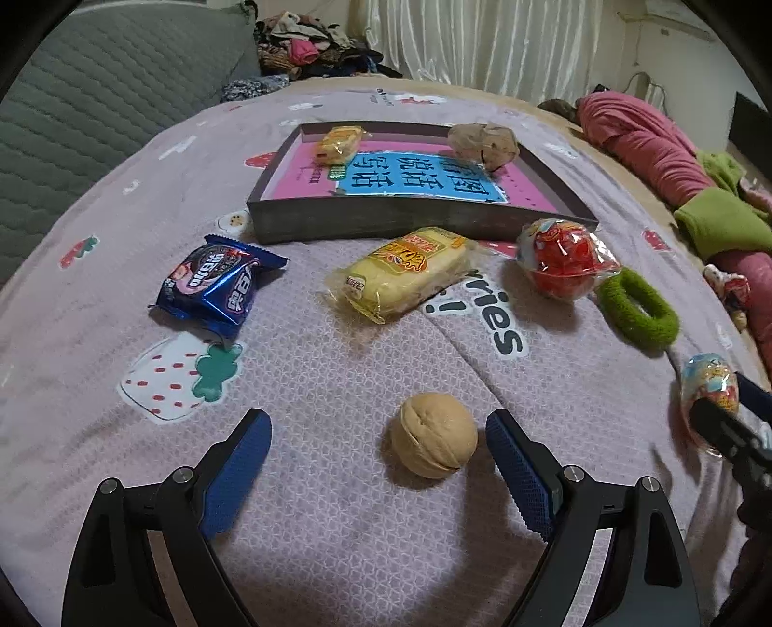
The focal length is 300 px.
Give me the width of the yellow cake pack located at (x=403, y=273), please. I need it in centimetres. 4.0 cm or so.
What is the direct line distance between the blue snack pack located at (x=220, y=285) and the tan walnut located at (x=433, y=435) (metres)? roughly 0.130 m
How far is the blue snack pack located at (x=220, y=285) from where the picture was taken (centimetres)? The depth is 14.3 cm.
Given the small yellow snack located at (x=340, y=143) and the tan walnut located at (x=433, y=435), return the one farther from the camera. The small yellow snack, I'd say.
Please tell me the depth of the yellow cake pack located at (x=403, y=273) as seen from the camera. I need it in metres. Roughly 0.152 m.
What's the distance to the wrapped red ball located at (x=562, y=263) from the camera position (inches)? About 5.5 in from the camera.
